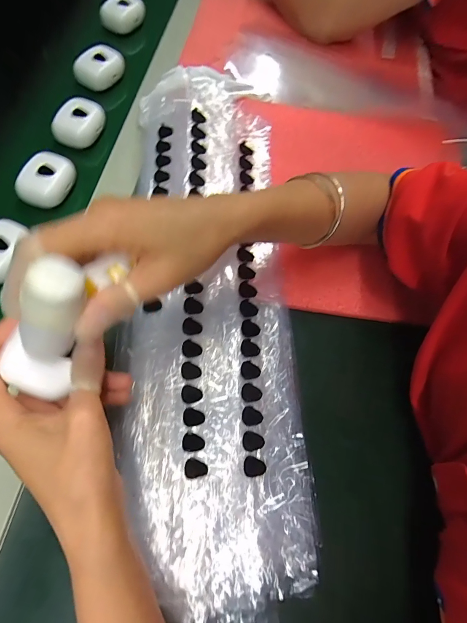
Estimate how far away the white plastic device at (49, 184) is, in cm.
34.2
